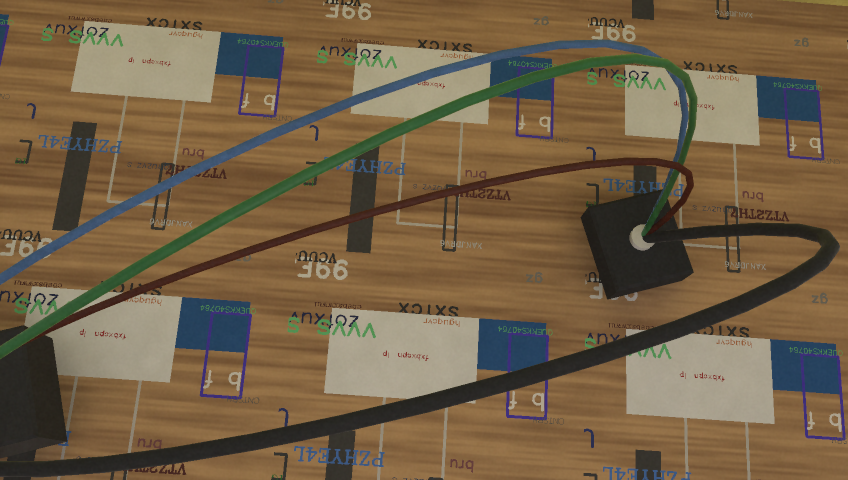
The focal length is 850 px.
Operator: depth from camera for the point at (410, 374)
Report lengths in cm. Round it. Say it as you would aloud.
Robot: Fifty-four centimetres.
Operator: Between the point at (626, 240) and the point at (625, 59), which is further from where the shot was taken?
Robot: The point at (626, 240).
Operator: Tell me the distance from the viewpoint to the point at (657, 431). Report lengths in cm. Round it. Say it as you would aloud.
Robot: Fifty-four centimetres.
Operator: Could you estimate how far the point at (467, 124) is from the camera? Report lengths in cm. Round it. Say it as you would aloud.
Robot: Fifty-nine centimetres.
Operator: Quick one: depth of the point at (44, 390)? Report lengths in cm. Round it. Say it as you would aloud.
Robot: Fifty centimetres.
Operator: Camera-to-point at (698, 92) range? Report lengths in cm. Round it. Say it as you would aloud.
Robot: Sixty-one centimetres.
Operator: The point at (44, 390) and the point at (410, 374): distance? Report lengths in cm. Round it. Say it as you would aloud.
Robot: Twenty-two centimetres.
